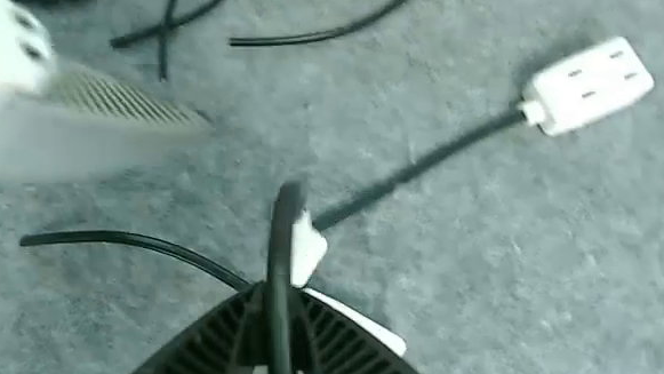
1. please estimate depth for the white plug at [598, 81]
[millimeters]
235 millimeters
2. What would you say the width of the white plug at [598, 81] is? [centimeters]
3.2 centimeters
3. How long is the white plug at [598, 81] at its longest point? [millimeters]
56 millimeters
